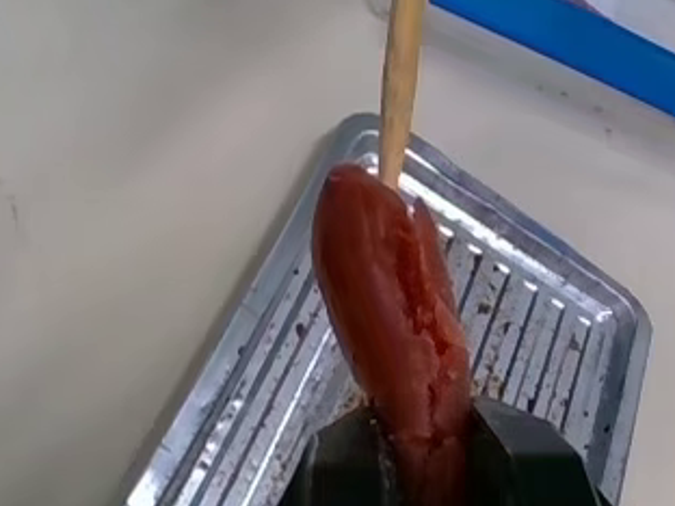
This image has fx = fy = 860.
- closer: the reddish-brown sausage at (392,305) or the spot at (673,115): reddish-brown sausage at (392,305)
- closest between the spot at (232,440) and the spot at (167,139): spot at (232,440)
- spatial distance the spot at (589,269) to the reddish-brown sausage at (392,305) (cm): 24
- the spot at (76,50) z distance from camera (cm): 29
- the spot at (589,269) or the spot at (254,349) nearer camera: spot at (254,349)
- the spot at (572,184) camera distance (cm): 35
